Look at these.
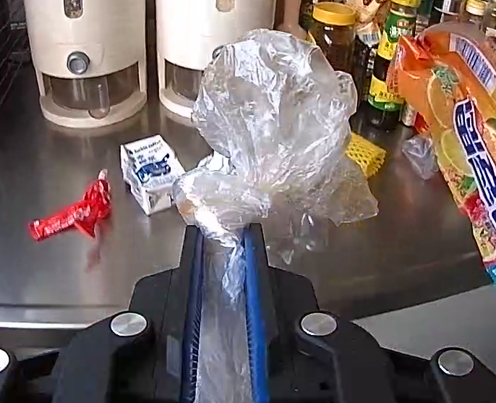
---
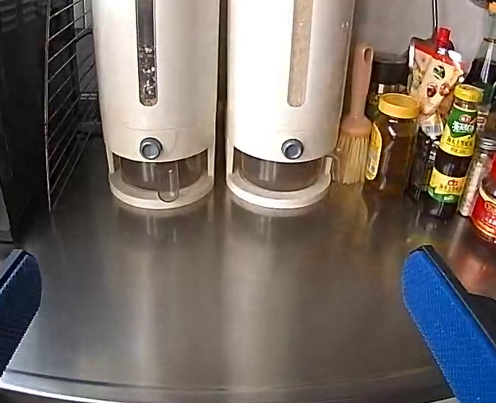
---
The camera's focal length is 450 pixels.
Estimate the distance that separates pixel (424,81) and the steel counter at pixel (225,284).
39.5 centimetres.
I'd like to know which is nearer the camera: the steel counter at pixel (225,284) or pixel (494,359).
Pixel (494,359).
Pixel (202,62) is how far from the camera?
51.4 centimetres.
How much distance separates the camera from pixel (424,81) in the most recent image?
58.9 centimetres.
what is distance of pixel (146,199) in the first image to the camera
41.8 centimetres.
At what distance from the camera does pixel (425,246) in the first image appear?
41.7 centimetres.
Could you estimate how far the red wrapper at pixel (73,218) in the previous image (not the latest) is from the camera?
40.2 centimetres.
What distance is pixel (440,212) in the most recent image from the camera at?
58.4 centimetres.
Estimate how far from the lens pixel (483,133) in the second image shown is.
55.5 centimetres.
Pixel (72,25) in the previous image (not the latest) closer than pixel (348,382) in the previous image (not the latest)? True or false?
False.
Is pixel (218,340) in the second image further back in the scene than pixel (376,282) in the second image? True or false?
False.
